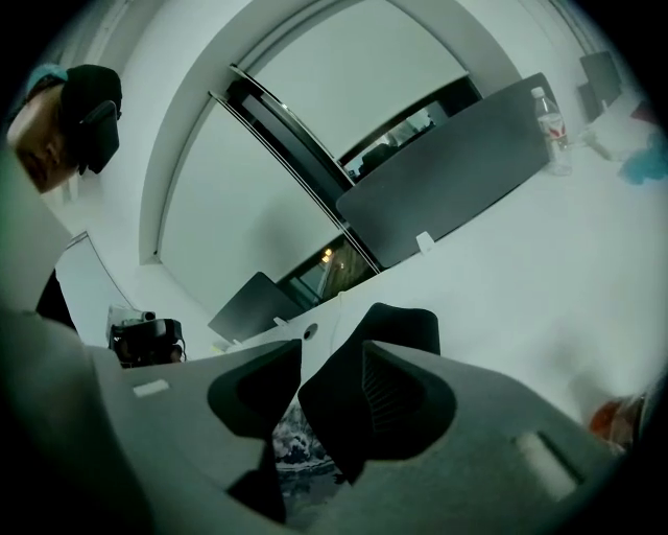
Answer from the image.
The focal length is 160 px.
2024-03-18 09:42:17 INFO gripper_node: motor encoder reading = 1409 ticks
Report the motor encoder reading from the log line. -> 1409 ticks
How far is the surface at [310, 186] to the grey divider panel at [448, 172], in m? -> 0.461 meters
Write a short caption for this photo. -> Gripper over a white office desk
The grey divider panel at [448, 172] — depth, in m? -> 0.316 meters
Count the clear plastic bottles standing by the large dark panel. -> One
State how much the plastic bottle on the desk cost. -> Can't tell from the photo
